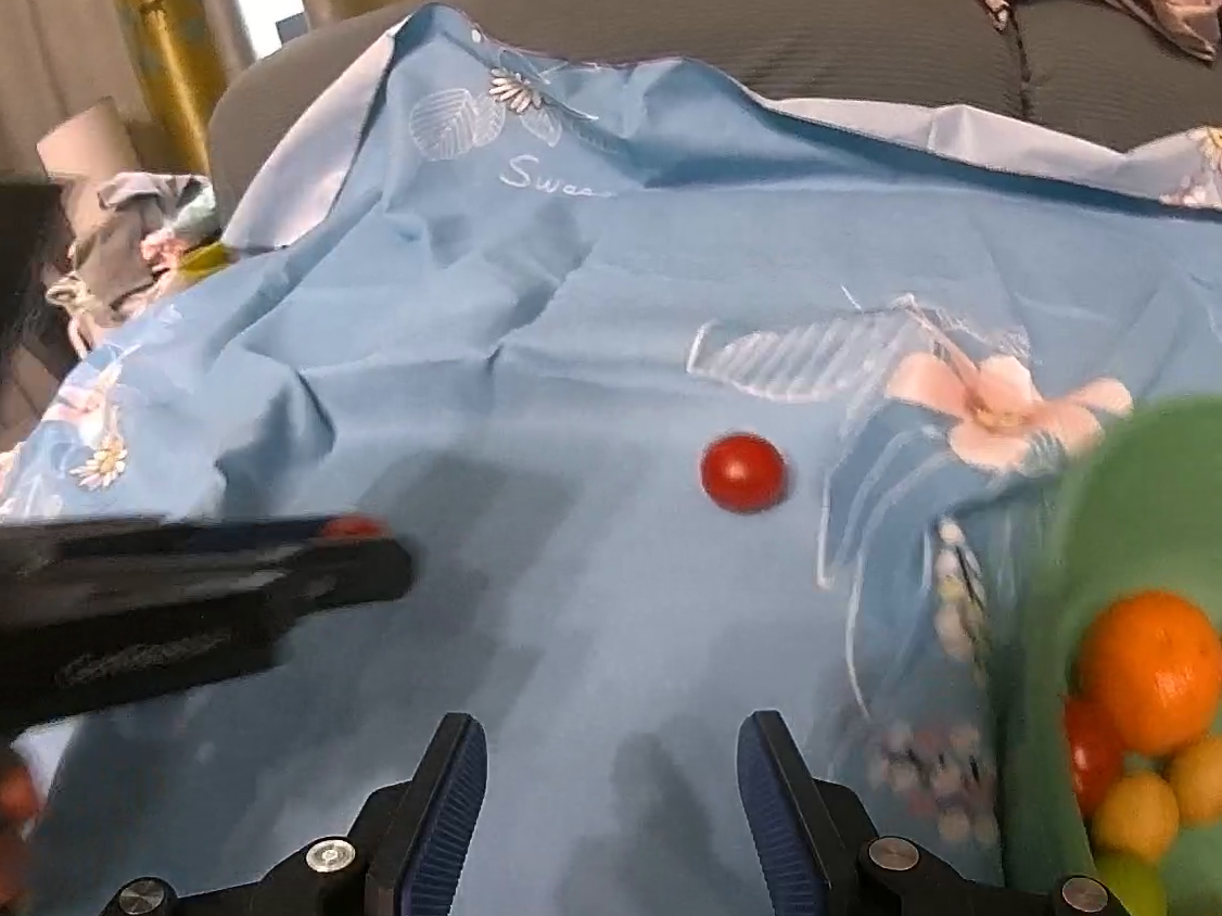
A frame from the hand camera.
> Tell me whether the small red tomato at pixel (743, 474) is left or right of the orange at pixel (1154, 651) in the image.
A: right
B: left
B: left
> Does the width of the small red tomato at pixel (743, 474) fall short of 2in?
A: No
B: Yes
B: Yes
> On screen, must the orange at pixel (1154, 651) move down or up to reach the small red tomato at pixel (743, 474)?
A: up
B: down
A: up
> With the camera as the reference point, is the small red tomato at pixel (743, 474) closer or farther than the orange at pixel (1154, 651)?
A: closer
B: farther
B: farther
